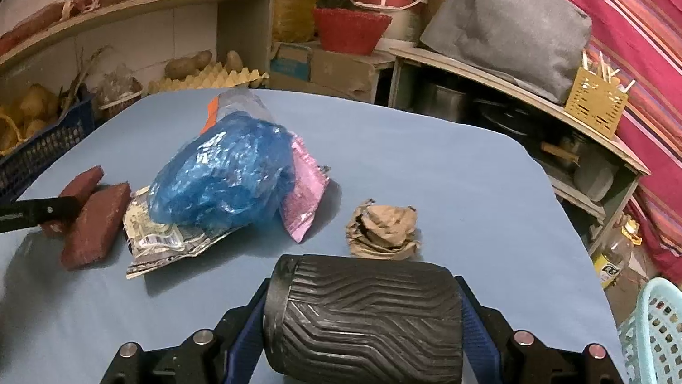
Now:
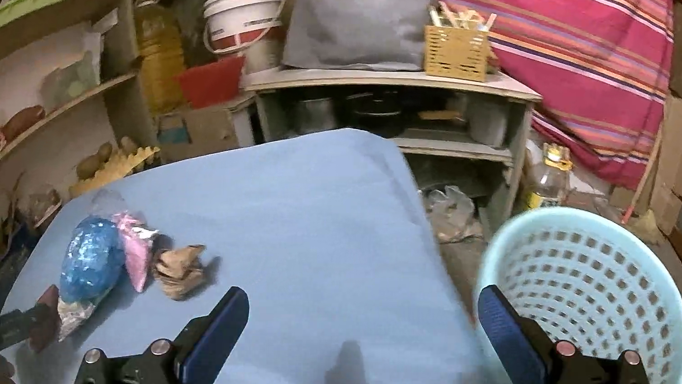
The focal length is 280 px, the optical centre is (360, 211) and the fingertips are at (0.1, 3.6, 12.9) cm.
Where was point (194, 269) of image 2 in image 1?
[412, 239]
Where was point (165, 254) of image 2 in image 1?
[376, 207]
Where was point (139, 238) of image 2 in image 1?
[316, 169]
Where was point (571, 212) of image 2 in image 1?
[672, 288]
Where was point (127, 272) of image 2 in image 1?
[285, 209]
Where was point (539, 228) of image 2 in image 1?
[654, 294]
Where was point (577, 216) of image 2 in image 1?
[675, 292]
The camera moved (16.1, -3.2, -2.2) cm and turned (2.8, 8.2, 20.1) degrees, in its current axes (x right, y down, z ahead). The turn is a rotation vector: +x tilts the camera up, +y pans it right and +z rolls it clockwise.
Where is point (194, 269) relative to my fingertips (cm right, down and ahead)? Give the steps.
Match in image 1: (412, 239)
Lens distortion: too large to triangulate
Depth by eye ≈ 21.1 cm
Right of the camera ≈ -14.6 cm
Down from the camera ≈ 5.1 cm
From the fingertips = (right, down, depth) − fingertips = (-14.6, 5.1, 21.1) − (0.1, 3.6, 12.9) = (-14.7, 1.5, 8.2) cm
If I closed now, would that point be between the fingertips? no
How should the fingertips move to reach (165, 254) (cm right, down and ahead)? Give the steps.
Match in image 1: (376, 207)
Lens distortion: too large to triangulate
Depth by eye ≈ 20.6 cm
Right of the camera ≈ -17.5 cm
Down from the camera ≈ 3.8 cm
From the fingertips = (right, down, depth) − fingertips = (-17.5, 3.8, 20.6) − (0.1, 3.6, 12.9) = (-17.6, 0.2, 7.7) cm
If I closed now, would that point be between the fingertips? no
